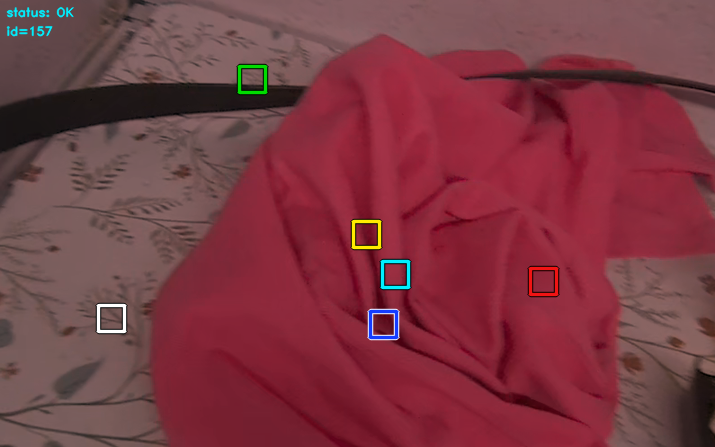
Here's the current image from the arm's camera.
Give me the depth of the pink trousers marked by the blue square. 324 mm.
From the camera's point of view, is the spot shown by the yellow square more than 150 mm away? Yes.
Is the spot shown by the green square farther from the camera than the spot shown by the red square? Yes.
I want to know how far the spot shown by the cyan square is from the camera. 320 mm.
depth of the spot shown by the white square 361 mm.
